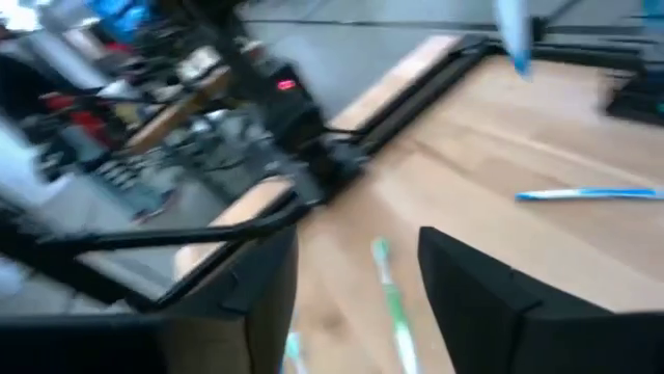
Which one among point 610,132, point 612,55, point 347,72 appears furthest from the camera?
point 347,72

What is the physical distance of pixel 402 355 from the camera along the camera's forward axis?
1.114 feet

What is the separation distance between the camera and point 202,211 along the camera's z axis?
247.6 cm

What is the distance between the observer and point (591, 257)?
311 millimetres

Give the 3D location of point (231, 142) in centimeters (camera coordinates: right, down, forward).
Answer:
(-77.3, -32.3, 265.3)

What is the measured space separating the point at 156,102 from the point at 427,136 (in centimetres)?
155.4

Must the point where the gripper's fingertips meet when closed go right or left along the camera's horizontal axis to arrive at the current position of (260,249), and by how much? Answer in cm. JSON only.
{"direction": "left", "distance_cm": 2.8}

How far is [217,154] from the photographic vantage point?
269.7 cm

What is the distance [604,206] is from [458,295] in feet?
1.160

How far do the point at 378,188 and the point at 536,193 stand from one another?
0.214 m

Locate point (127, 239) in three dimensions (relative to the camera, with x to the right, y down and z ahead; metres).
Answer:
(-0.268, 0.073, 0.441)

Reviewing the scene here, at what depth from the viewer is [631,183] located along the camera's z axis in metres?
0.336

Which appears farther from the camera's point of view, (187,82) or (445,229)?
(187,82)

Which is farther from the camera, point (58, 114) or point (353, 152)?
point (58, 114)

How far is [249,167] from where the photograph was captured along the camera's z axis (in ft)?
7.237

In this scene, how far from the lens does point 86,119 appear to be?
1650 mm

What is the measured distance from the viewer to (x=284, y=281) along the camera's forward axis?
8.4 centimetres

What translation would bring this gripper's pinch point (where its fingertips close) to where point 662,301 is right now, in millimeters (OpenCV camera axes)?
(254, 76, 157)

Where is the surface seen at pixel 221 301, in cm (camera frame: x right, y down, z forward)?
(-1.9, 2.1, 6.0)

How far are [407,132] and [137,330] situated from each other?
56.9 cm

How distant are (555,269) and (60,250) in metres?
0.572

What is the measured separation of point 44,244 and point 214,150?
8.095 feet

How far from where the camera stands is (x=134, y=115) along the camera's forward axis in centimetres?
167.8

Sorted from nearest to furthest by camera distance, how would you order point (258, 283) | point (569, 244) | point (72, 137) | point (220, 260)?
point (258, 283)
point (569, 244)
point (220, 260)
point (72, 137)

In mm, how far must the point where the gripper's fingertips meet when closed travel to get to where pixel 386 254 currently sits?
333

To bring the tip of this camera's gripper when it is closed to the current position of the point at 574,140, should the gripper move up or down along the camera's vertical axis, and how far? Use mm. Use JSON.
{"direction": "up", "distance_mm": 70}

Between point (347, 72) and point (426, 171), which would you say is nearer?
point (426, 171)
